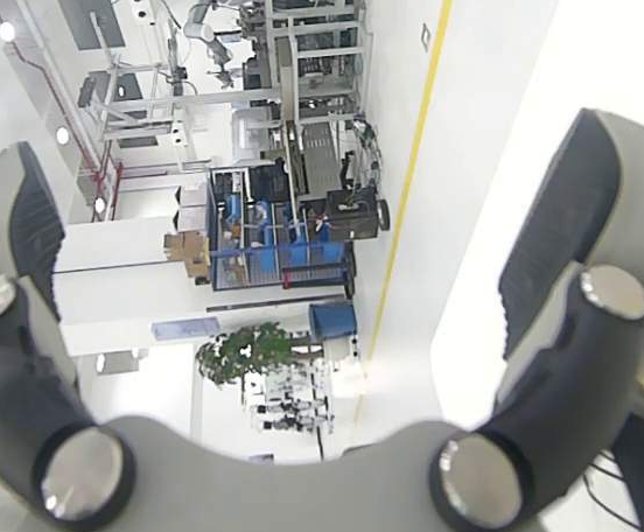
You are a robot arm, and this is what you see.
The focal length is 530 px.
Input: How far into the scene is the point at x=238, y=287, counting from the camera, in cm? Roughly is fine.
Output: 625
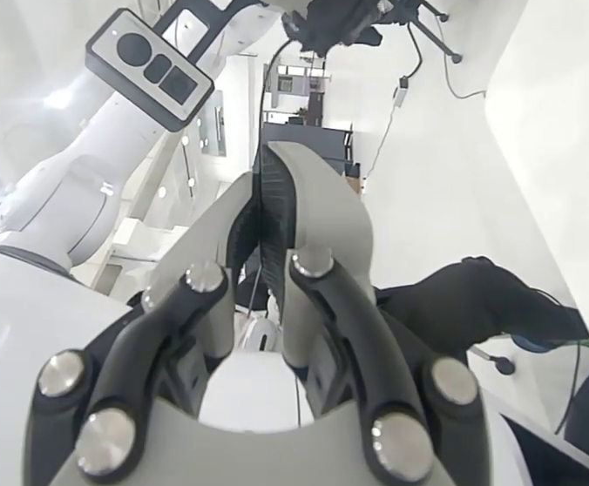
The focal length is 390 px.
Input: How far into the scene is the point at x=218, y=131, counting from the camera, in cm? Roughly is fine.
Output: 519
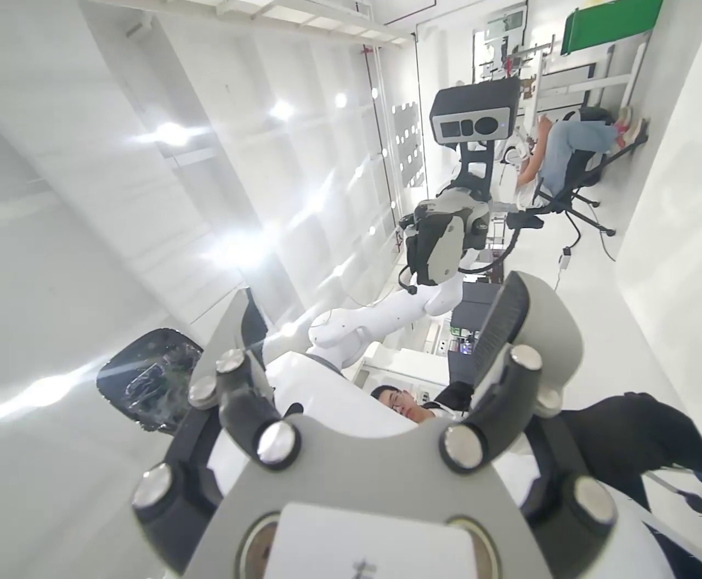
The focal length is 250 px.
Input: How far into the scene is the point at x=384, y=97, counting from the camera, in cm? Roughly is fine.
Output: 571
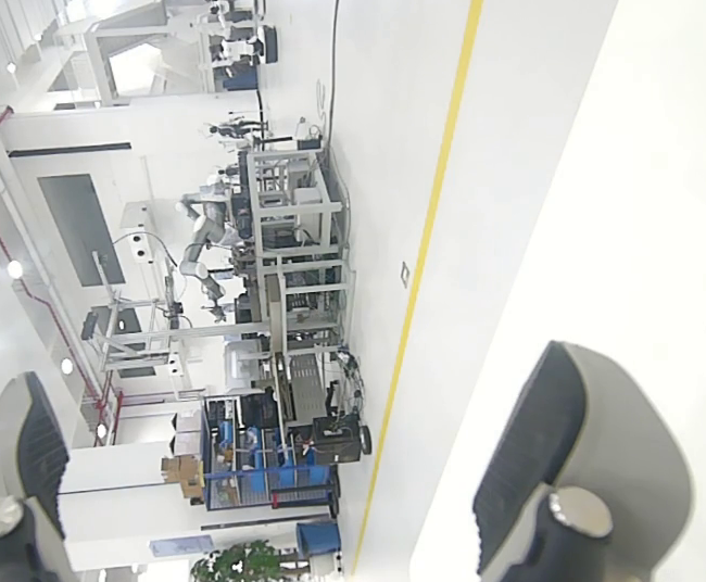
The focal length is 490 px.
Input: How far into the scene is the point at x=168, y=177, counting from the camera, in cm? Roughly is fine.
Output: 603
